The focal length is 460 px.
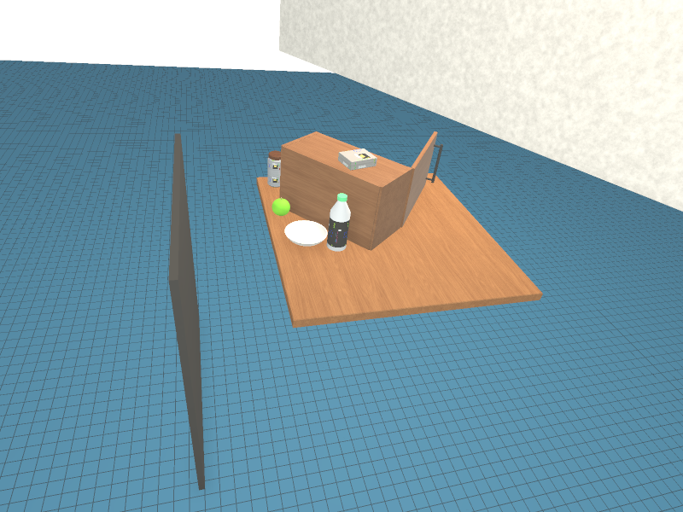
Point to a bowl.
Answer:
(306, 233)

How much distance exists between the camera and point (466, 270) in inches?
58.25

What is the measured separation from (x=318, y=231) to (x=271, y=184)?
1.162 feet

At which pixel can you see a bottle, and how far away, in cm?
(339, 224), 143.0 cm

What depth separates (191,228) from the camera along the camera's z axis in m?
2.81

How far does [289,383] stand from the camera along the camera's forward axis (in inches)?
77.18

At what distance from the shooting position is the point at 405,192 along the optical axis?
1.55m

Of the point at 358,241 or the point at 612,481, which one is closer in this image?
the point at 358,241

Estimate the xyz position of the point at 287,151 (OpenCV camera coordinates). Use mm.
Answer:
(-180, -347, 1536)

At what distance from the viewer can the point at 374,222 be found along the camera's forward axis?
145.4 centimetres

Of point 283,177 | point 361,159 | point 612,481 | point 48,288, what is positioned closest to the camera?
point 361,159

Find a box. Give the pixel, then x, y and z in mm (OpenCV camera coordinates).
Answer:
(357, 159), at (49, -303, 1451)

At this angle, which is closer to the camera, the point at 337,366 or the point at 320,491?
the point at 320,491

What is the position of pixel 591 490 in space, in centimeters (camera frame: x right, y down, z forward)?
(92.6, 86.9, 171.8)

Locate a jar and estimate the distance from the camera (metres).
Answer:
[274, 169], 1.737 metres

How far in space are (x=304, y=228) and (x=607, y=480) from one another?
148.8 centimetres

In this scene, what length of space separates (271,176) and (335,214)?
459 millimetres

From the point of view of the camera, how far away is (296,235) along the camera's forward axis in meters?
1.53

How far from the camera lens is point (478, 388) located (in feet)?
6.71

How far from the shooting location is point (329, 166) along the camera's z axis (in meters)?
1.46

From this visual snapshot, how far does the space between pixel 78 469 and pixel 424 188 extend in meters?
1.63
